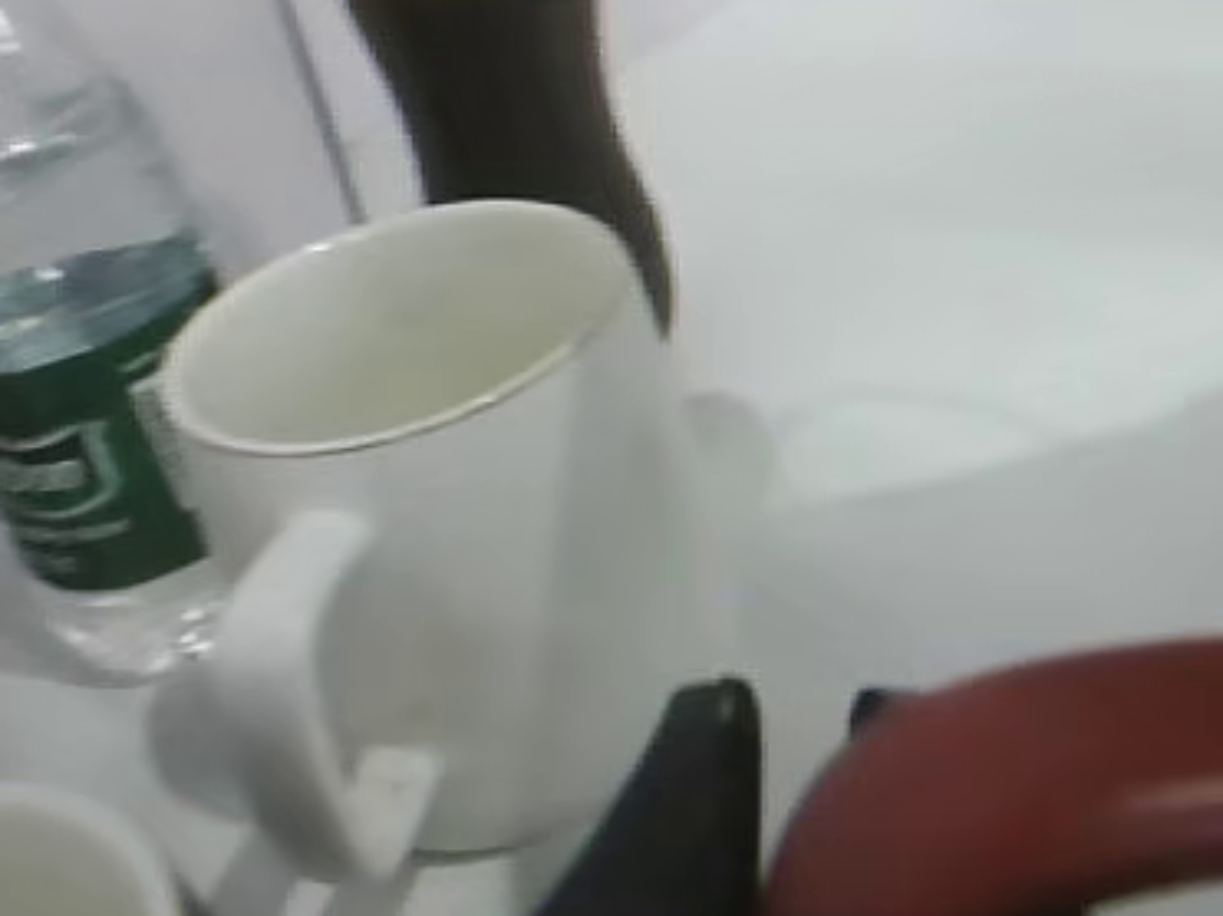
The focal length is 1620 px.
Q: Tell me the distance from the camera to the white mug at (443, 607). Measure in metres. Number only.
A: 0.259
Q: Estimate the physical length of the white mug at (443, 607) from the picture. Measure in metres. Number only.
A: 0.119
